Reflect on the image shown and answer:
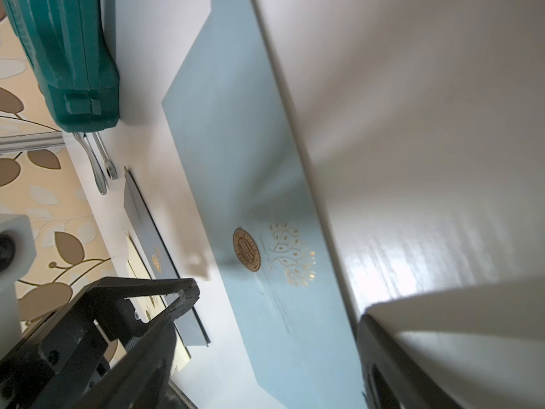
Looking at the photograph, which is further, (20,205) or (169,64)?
(20,205)

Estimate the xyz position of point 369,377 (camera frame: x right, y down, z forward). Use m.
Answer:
(0.038, 0.064, 0.094)

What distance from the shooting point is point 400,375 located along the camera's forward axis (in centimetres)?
7.2

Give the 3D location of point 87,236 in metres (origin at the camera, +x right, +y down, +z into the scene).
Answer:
(-0.613, 0.097, 0.733)

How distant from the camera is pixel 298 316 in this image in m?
0.13

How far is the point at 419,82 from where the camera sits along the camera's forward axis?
0.208ft

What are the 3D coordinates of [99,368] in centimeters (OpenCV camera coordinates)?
(-14.1, 12.4, 18.2)

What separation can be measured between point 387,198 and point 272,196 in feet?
0.17

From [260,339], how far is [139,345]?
10.8cm

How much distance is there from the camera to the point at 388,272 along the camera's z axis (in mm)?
86

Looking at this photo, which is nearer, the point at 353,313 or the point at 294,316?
the point at 353,313

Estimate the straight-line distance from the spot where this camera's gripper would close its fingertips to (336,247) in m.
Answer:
0.04

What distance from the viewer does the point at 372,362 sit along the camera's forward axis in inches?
3.58

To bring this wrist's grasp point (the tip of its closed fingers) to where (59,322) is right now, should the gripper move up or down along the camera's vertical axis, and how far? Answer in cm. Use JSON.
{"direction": "down", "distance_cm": 2.9}

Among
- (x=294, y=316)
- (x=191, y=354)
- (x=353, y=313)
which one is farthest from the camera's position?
(x=191, y=354)

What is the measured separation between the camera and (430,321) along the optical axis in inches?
3.21

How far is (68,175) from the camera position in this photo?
737 millimetres

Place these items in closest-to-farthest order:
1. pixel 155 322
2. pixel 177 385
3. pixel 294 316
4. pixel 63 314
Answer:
pixel 294 316 → pixel 63 314 → pixel 155 322 → pixel 177 385

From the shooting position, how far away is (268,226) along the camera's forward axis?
0.408ft

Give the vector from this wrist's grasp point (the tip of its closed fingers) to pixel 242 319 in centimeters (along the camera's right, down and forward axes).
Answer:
(-2.0, 3.4, 8.3)

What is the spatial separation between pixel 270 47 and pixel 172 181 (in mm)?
142

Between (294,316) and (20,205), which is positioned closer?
(294,316)

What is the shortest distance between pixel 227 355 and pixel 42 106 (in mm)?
793

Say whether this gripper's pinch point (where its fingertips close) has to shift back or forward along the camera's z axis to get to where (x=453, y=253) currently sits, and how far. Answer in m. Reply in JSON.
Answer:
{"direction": "back", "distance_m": 0.025}

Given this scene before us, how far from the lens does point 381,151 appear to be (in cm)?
7.5

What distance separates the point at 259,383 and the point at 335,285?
14.1 cm

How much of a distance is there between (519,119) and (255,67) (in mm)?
86
